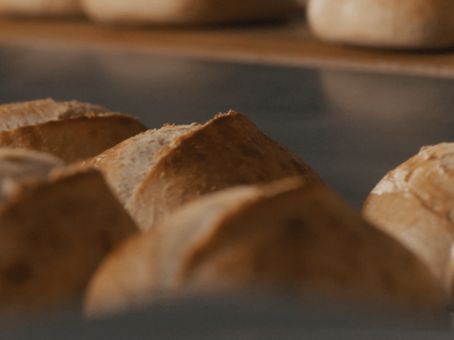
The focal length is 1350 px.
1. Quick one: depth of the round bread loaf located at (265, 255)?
Relative to the camera, the round bread loaf located at (265, 255) sits at a depth of 39.1 centimeters.
